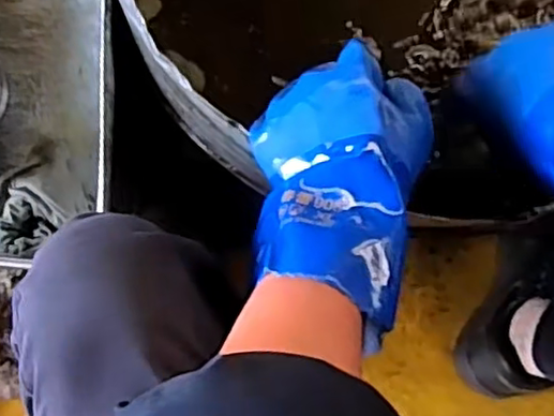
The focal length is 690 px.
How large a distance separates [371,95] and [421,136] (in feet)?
0.17

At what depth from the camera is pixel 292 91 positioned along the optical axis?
0.46 meters

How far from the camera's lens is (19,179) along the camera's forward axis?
639 millimetres

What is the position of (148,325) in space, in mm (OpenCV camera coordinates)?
(-70, 62, 357)

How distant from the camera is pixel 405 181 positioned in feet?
1.48

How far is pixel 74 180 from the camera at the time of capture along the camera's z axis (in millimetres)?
668

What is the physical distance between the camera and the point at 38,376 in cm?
35.4

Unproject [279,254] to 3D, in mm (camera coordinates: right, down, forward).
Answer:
(-2, 26, 386)

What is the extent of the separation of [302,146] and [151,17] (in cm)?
19.6

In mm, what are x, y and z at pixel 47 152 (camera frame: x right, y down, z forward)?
(-242, -58, 686)

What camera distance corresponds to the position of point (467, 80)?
533mm

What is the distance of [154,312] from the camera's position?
363 millimetres

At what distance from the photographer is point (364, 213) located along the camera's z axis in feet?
1.33

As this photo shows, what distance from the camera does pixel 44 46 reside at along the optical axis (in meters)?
0.69

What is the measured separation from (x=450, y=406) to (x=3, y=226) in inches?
22.17
